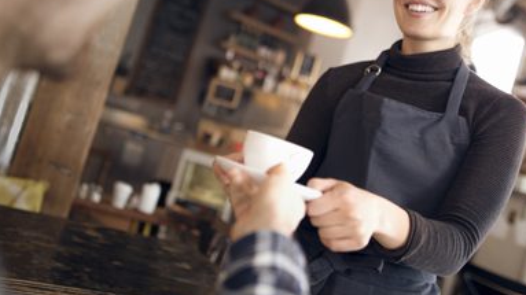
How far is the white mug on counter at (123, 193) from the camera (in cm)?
368.9
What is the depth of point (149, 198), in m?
3.73
